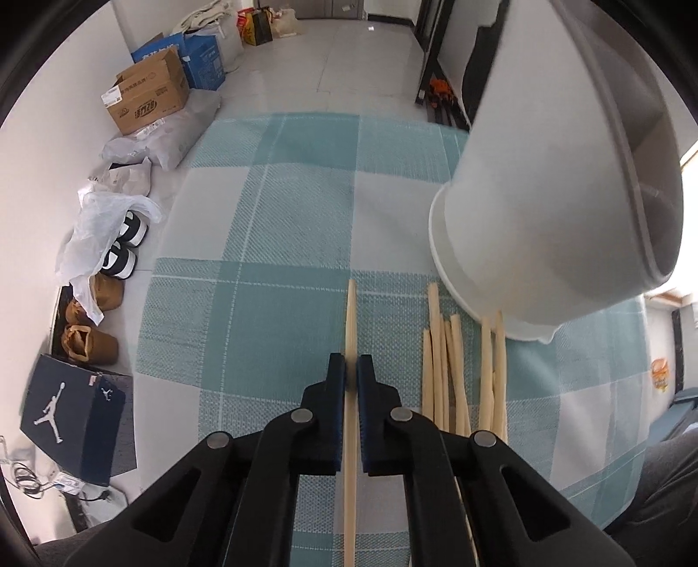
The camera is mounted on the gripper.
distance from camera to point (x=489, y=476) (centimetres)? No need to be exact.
5
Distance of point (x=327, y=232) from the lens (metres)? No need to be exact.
0.15
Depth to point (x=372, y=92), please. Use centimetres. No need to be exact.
82
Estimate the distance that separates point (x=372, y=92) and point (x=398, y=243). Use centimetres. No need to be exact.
102
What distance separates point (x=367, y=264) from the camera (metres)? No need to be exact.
0.15
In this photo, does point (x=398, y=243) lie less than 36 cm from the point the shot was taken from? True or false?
True.
